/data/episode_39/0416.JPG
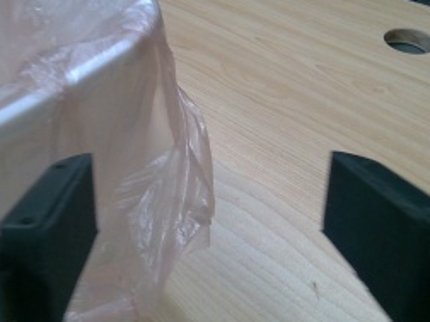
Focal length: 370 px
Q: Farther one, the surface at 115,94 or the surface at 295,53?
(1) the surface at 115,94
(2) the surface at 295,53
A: 2
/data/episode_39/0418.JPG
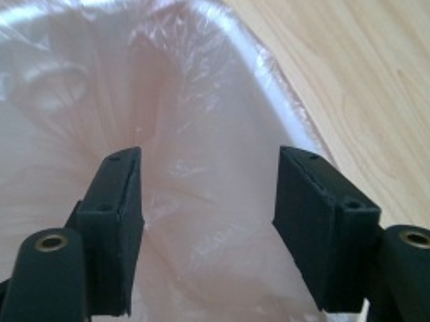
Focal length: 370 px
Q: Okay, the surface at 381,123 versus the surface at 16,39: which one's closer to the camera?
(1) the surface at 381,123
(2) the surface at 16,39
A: 2
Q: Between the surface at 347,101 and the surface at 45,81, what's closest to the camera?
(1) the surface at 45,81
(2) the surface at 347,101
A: 1
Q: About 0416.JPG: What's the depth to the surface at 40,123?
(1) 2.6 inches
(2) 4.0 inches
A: 2
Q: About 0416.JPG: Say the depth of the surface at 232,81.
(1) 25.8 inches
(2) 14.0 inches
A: 2
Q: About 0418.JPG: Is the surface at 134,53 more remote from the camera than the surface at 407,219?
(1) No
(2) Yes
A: 1
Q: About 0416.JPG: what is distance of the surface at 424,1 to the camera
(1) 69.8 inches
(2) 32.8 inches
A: 1
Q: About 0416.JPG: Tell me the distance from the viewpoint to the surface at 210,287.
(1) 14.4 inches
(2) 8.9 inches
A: 2
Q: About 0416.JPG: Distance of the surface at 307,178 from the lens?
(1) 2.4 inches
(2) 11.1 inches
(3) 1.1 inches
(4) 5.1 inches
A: 2
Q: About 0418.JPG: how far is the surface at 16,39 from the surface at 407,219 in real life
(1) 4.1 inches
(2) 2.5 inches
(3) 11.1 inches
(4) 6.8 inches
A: 3
